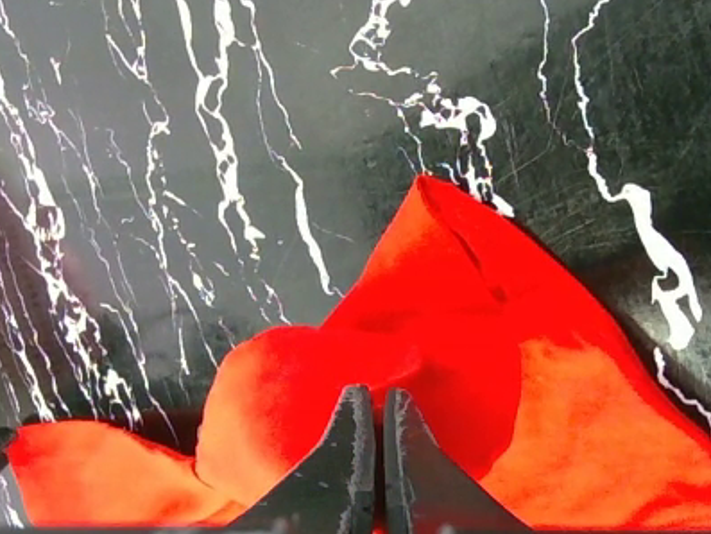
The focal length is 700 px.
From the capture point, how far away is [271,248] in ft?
1.077

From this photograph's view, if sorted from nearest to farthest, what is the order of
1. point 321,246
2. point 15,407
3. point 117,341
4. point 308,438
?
point 308,438
point 321,246
point 117,341
point 15,407

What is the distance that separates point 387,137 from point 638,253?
10.5 centimetres

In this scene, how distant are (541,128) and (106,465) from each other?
1.311ft

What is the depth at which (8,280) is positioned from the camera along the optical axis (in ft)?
1.790

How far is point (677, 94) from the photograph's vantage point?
197 mm

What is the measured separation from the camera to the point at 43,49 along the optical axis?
433 millimetres

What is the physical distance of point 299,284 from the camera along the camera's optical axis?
0.320 m

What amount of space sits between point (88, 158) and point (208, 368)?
0.147 meters

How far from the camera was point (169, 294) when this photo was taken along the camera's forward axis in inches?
15.56

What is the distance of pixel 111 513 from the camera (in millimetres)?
495

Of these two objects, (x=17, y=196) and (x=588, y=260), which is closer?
(x=588, y=260)

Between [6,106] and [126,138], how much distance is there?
14.6 centimetres

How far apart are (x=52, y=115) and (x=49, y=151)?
25 millimetres

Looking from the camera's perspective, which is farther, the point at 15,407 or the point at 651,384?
the point at 15,407

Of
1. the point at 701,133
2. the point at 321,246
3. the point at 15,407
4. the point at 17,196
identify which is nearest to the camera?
the point at 701,133

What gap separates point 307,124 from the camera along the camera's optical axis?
11.70 inches

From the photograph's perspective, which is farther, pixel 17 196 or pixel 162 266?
pixel 17 196

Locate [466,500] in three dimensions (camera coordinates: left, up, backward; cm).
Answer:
(-1.4, -2.9, -8.4)

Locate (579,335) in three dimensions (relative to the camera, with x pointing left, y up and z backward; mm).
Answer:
(-72, -22, -221)

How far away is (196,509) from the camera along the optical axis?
42.6 centimetres

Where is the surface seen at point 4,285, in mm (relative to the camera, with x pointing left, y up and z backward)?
(270, -15, -551)

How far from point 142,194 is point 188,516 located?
0.199m
